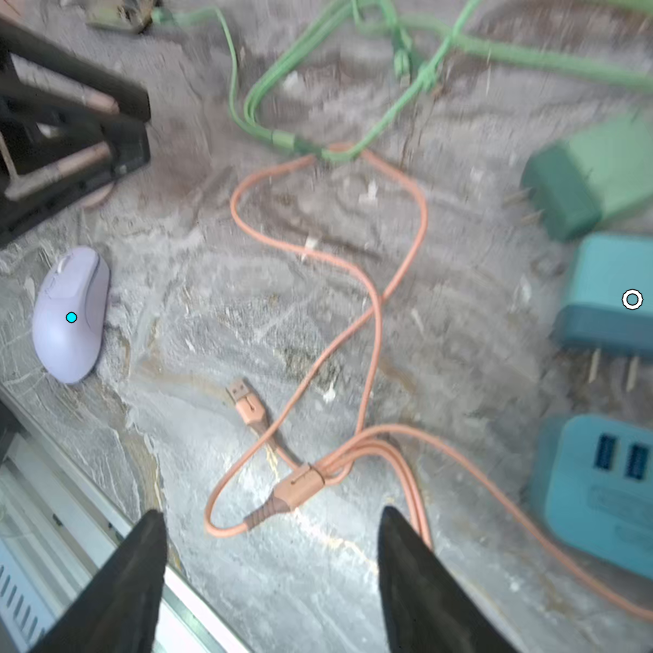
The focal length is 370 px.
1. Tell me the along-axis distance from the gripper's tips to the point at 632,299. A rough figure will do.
Approx. 8 cm.
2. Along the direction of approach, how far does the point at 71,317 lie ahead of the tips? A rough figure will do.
I'd say 20 cm.
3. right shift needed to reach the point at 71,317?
No
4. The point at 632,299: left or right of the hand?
Right for the point at 632,299.
